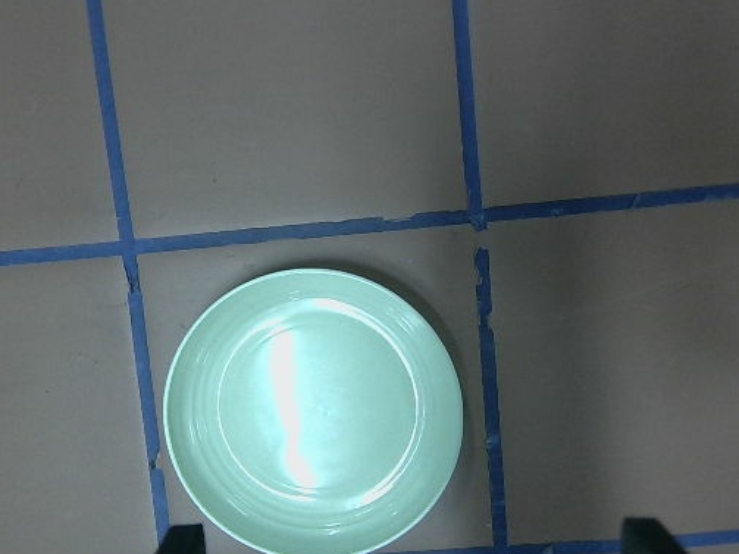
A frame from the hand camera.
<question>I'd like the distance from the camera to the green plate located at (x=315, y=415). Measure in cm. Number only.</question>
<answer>48.1</answer>
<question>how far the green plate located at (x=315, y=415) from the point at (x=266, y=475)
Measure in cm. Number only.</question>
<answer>5.7</answer>
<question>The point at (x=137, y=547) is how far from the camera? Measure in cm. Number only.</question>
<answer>49.9</answer>
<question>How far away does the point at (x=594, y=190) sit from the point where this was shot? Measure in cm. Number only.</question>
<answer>46.3</answer>
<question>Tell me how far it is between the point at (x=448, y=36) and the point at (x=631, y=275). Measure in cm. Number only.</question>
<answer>20.3</answer>
